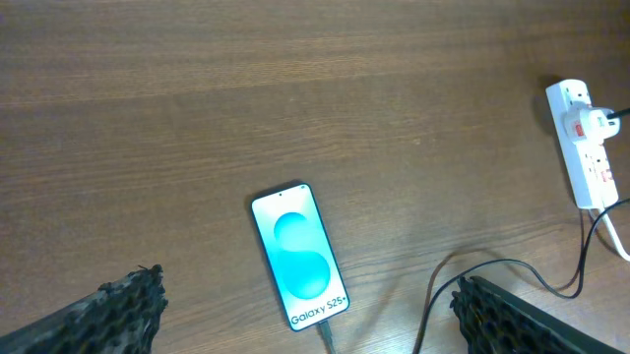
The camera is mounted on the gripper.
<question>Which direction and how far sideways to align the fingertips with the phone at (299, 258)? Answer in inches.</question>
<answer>0.7 inches to the left</answer>
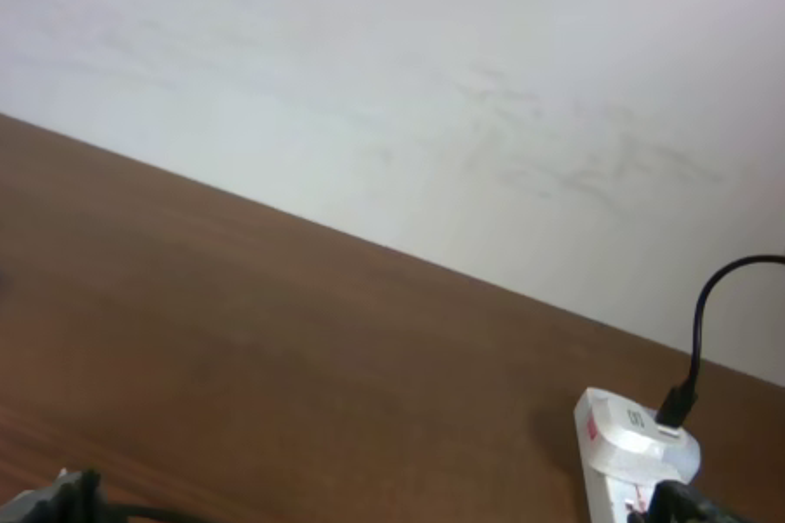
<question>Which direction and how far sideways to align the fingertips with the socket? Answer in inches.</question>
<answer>5.8 inches to the right</answer>
